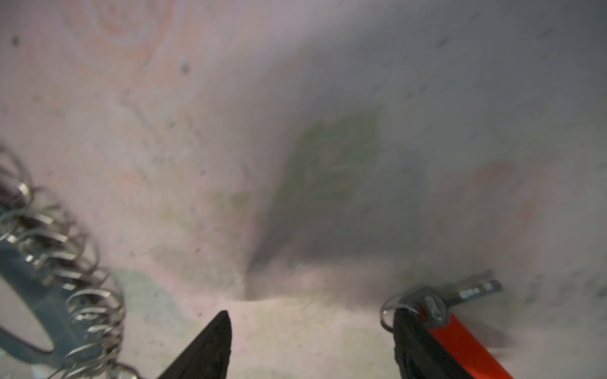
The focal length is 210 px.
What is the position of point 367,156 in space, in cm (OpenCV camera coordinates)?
(2.2, -1.5, 8.0)

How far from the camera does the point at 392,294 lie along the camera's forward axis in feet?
0.309

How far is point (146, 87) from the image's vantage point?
8.6 cm

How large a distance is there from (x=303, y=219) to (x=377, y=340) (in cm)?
6.6

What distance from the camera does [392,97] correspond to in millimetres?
74

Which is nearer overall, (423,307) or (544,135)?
(544,135)

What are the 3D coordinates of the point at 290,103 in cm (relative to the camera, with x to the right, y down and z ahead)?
(-0.7, -3.3, 7.9)

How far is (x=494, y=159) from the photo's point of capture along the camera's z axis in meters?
0.074

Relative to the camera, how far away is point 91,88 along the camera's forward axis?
8.9cm

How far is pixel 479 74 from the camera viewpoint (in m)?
0.068

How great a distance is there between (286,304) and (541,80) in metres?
0.124

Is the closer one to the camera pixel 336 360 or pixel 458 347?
pixel 458 347

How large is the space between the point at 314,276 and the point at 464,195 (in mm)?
68

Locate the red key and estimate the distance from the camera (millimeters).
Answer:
(437, 310), 89 millimeters

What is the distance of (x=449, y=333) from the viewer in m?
0.089

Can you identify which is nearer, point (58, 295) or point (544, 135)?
point (544, 135)

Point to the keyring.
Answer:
[32, 288]

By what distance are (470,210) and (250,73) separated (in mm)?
94

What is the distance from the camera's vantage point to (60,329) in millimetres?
120
